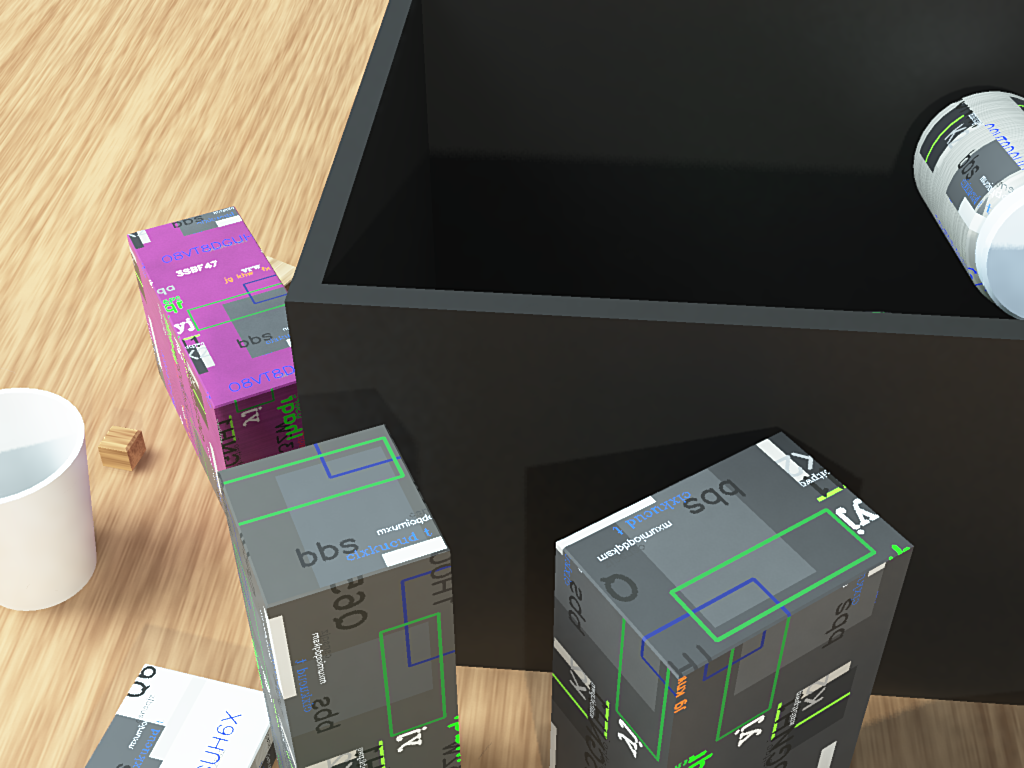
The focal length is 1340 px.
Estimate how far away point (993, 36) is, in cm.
71.9
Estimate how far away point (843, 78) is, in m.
0.743
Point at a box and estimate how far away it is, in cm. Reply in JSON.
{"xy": [220, 338], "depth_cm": 67.6}
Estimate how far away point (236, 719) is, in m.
0.598
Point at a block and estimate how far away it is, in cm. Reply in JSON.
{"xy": [122, 448], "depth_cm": 74.0}
